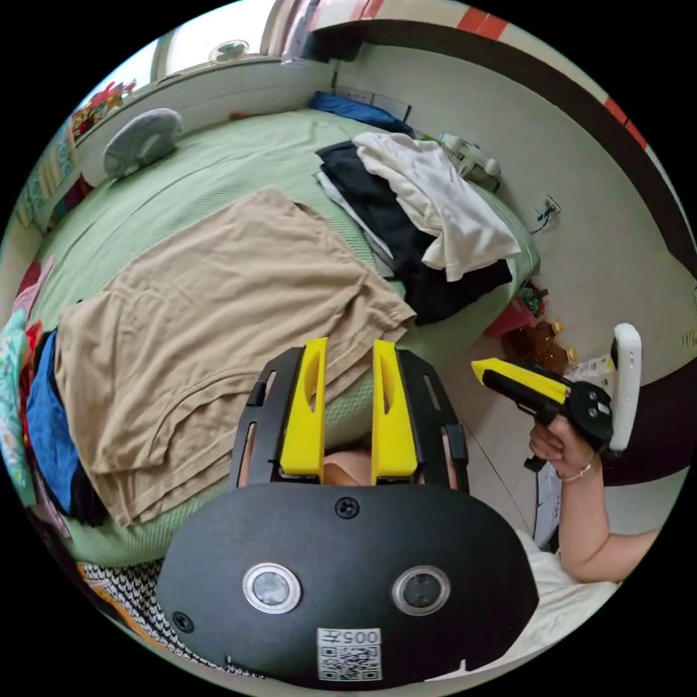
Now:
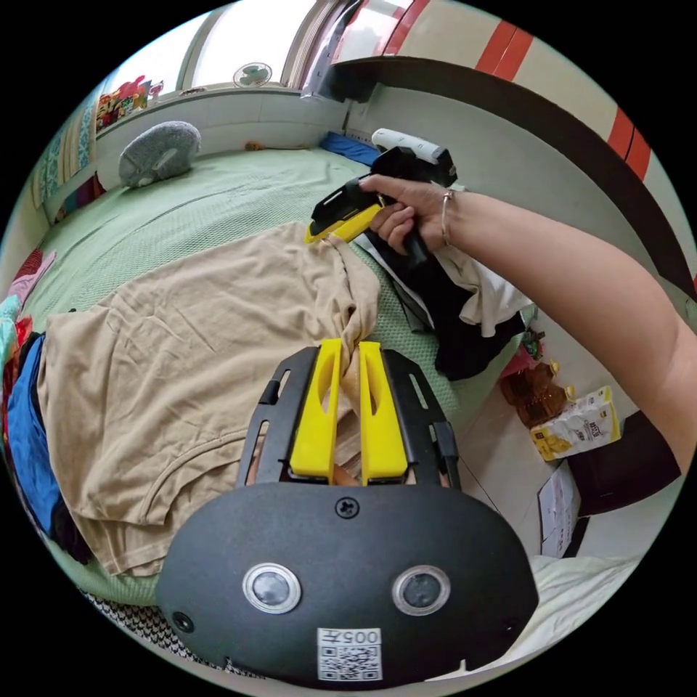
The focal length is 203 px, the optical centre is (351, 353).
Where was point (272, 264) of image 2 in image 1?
[248, 228]
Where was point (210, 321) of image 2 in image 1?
[195, 286]
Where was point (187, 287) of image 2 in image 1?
[176, 260]
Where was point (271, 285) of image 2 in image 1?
[247, 247]
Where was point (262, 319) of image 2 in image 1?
[239, 277]
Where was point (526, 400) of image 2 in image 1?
[527, 359]
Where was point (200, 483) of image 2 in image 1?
[189, 421]
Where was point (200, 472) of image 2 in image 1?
[189, 411]
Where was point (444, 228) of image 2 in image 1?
moved
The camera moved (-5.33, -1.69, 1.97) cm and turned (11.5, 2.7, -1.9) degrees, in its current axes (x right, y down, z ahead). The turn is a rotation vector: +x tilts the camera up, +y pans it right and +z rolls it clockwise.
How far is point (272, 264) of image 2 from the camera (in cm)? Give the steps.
Match in image 1: (248, 228)
Lens distortion: too large to triangulate
Depth ≈ 26.7 cm
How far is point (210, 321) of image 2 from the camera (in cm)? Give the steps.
Match in image 1: (195, 286)
Lens distortion: too large to triangulate
Depth ≈ 20.6 cm
